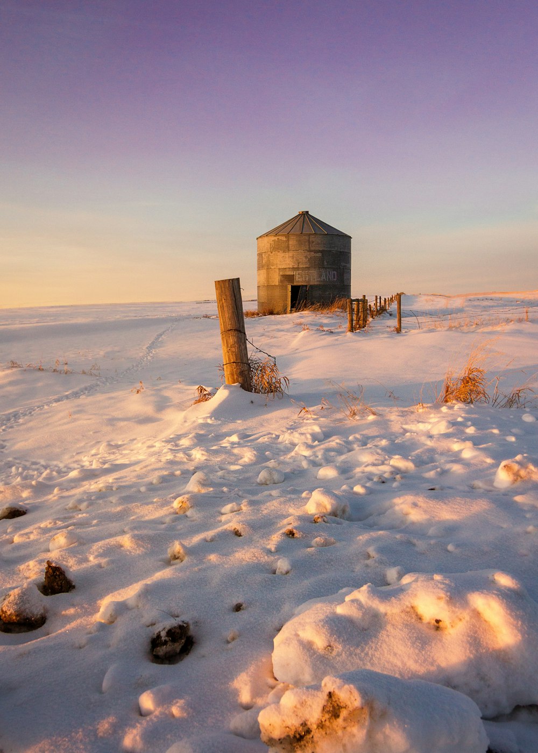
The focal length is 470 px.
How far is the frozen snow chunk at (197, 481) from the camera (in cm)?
320.1
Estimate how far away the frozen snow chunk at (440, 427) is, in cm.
412.9
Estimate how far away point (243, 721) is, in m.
1.269
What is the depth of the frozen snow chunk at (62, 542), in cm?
245.5
